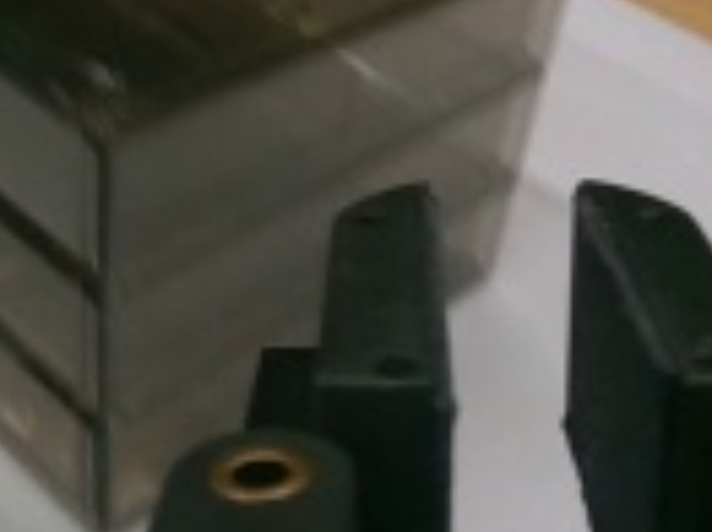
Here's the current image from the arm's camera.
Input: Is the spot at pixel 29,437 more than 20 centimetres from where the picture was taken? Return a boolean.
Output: True
